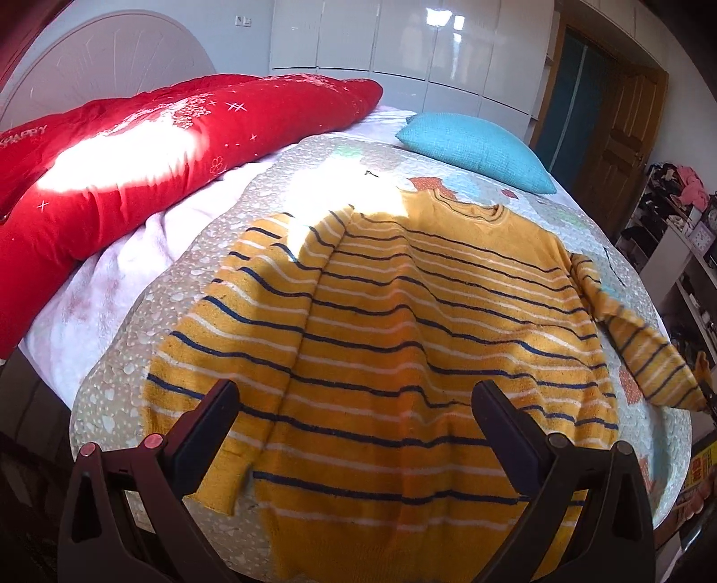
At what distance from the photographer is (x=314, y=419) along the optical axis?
0.174 metres

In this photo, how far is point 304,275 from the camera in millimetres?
266

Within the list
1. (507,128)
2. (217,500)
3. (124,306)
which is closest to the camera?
(217,500)

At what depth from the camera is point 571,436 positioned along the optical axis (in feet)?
0.545

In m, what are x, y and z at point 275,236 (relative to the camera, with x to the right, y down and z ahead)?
(-0.089, -0.071, 0.294)

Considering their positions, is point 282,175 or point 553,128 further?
point 553,128

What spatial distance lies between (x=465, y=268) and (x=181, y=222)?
1.327 ft

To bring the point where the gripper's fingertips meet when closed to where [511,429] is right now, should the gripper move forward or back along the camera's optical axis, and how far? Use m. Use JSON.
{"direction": "back", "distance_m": 0.059}

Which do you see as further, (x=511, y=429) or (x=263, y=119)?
(x=263, y=119)

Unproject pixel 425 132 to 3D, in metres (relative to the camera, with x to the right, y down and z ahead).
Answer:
(0.167, -0.395, 0.551)

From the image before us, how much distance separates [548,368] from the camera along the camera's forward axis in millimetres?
221

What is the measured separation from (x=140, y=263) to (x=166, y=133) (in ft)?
0.712

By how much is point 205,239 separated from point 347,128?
74.8cm

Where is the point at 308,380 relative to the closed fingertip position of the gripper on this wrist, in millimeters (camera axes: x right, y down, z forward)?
(-35, 25, 68)

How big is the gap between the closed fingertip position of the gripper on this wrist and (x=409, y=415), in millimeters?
69

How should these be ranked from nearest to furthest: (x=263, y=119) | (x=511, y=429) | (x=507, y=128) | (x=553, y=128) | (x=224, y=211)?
1. (x=511, y=429)
2. (x=224, y=211)
3. (x=263, y=119)
4. (x=507, y=128)
5. (x=553, y=128)

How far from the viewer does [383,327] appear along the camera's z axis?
0.787 feet

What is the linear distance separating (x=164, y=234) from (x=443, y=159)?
23.93 inches

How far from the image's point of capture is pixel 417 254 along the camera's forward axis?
325mm

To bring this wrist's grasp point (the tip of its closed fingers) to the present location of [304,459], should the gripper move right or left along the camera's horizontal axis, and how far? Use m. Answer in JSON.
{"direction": "left", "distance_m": 0.032}

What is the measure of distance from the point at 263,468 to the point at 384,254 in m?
0.248

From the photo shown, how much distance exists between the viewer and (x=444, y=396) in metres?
0.200

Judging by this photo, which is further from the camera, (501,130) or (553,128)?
(553,128)

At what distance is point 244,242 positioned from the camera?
28.8 centimetres

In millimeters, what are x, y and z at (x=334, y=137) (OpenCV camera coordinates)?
(-56, -441, 654)

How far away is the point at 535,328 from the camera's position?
25.1cm

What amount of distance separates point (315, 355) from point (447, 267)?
194mm
